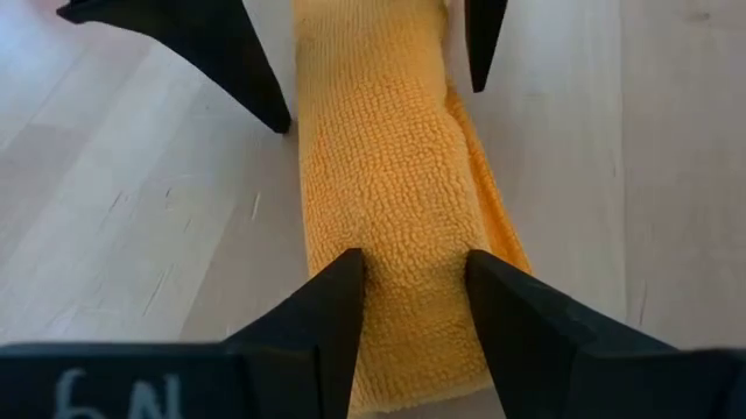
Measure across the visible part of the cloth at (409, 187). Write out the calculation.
True size ≈ 6.8 cm
Edge pixels: (304, 219), (487, 165)
Size in pixels = √((487 - 304)² + (219 - 165)²) = 191 px
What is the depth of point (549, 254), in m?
0.126
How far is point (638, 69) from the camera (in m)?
0.154
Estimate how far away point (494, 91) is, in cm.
16.0
